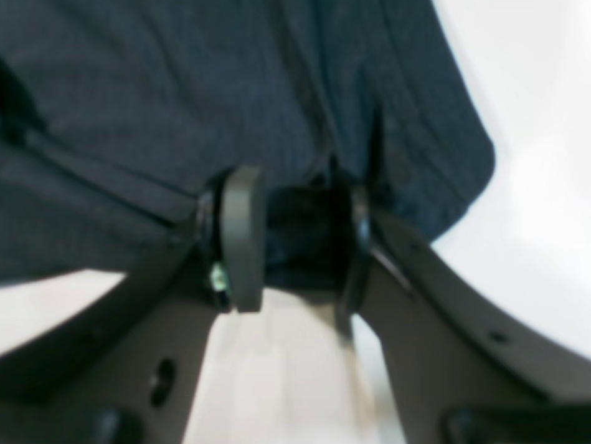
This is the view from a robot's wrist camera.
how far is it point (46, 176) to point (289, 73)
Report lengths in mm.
Approximately 108 mm.
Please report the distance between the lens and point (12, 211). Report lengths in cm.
Roughly 14.3 cm from the viewpoint.
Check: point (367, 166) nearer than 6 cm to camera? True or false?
False.
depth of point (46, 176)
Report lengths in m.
Around 0.140 m.
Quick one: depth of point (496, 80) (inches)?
Close to 4.5 in.
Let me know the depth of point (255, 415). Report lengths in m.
Looks like 0.124 m.
